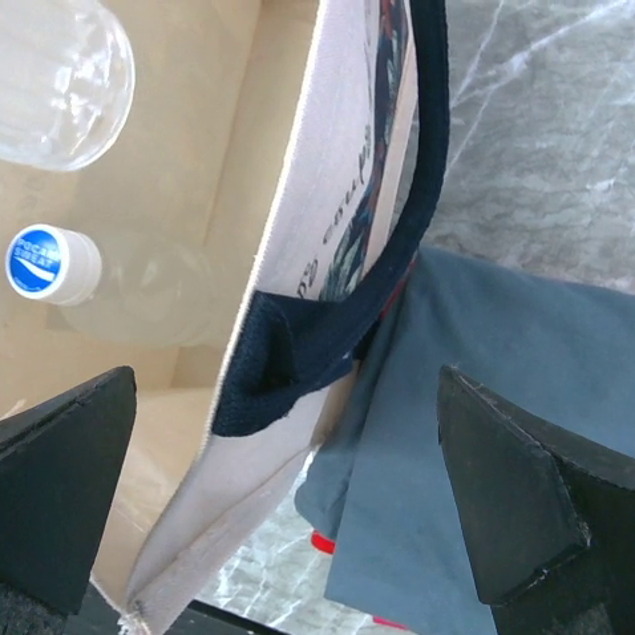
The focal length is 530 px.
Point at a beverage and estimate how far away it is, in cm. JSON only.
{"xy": [15, 80], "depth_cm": 22.0}
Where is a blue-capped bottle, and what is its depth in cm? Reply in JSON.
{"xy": [129, 286], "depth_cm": 23.3}
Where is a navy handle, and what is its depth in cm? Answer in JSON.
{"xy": [298, 342], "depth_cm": 14.3}
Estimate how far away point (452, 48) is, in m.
0.374
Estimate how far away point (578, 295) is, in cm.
29.8
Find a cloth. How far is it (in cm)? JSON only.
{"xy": [617, 368], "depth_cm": 28.3}
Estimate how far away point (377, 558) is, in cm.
31.8
